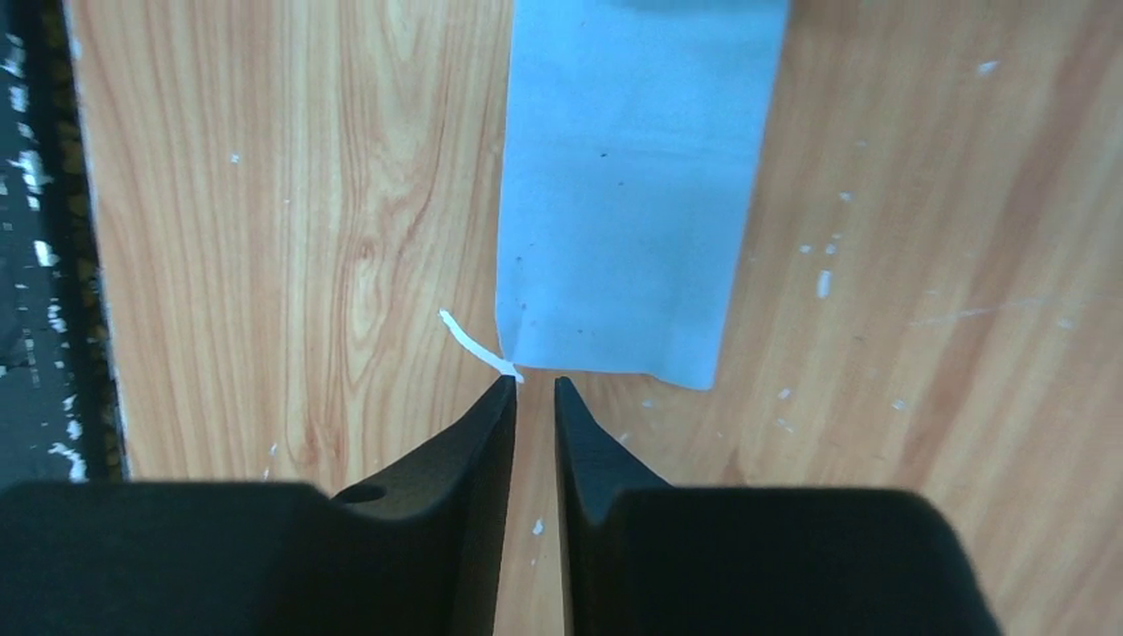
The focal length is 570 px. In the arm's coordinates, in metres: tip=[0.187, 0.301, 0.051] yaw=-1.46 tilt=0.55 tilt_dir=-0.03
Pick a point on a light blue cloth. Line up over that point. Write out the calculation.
Light blue cloth: at (641, 73)
Where the gripper would land: (529, 349)
Offset right in the image ≈ 0.030 m
Offset up in the image ≈ 0.078 m
Image right, in the arm's axes = (cos(yaw), sin(yaw)) = (cos(-1.46), sin(-1.46)) = (0.111, -0.994)
Image up, in the arm's axes = (-sin(yaw), cos(yaw)) = (0.994, 0.111)
Move = offset right · image right + offset up · image up = 0.030 · (0.111, -0.994) + 0.078 · (0.994, 0.111) = (0.081, -0.021) m
Target = tip + move = (0.187, 0.301) + (0.081, -0.021) = (0.268, 0.280) m
Distance to move = √(0.081² + (-0.021)²) = 0.084 m
Lined up before the move (within 0.02 m)? 0.084 ≥ 0.02, so no
